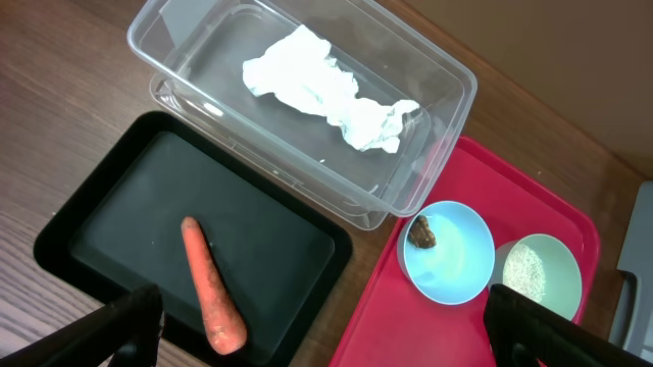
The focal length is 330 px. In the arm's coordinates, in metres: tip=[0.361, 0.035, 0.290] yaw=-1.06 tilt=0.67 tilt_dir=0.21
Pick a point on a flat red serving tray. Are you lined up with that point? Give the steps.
Flat red serving tray: pixel (388, 316)
Spot straight below the gripper: (267, 258)
Gap right in the image ≈ 0.149 m
Gap up in the image ≈ -0.071 m
Image right, in the arm's axes = (cos(yaw), sin(yaw)) = (cos(-1.06), sin(-1.06)) = (0.489, -0.872)
Image up, in the arm's axes = (-sin(yaw), cos(yaw)) = (0.872, 0.489)
Move = gap right × image right + gap up × image up = 0.149 × (0.489, -0.872) + (-0.071) × (0.872, 0.489) = (0.011, -0.165) m
Target = tip + move = (0.361, 0.035) + (0.011, -0.165) = (0.372, -0.130) m
Length of the move = √(0.011² + (-0.165)²) = 0.165 m
Lined up (within 0.02 m)? 0.165 ≥ 0.02, so no
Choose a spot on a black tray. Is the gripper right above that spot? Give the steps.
Black tray: pixel (102, 220)
Spot straight below the gripper: (267, 258)
Gap right in the image ≈ -0.176 m
Gap up in the image ≈ 0.039 m
Image right, in the arm's axes = (cos(yaw), sin(yaw)) = (cos(-1.06), sin(-1.06)) = (0.489, -0.872)
Image up, in the arm's axes = (-sin(yaw), cos(yaw)) = (0.872, 0.489)
Move = gap right × image right + gap up × image up = -0.176 × (0.489, -0.872) + 0.039 × (0.872, 0.489) = (-0.052, 0.173) m
Target = tip + move = (0.361, 0.035) + (-0.052, 0.173) = (0.309, 0.208) m
Length of the move = √((-0.052)² + 0.173²) = 0.181 m
Lined up (within 0.02 m)? 0.181 ≥ 0.02, so no
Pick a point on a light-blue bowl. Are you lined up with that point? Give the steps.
Light-blue bowl: pixel (455, 270)
Spot straight below the gripper: (267, 258)
Gap right in the image ≈ 0.241 m
Gap up in the image ≈ -0.017 m
Image right, in the arm's axes = (cos(yaw), sin(yaw)) = (cos(-1.06), sin(-1.06)) = (0.489, -0.872)
Image up, in the arm's axes = (-sin(yaw), cos(yaw)) = (0.872, 0.489)
Move = gap right × image right + gap up × image up = 0.241 × (0.489, -0.872) + (-0.017) × (0.872, 0.489) = (0.103, -0.218) m
Target = tip + move = (0.361, 0.035) + (0.103, -0.218) = (0.464, -0.183) m
Length of the move = √(0.103² + (-0.218)²) = 0.241 m
Lined up (within 0.02 m)? 0.241 ≥ 0.02, so no
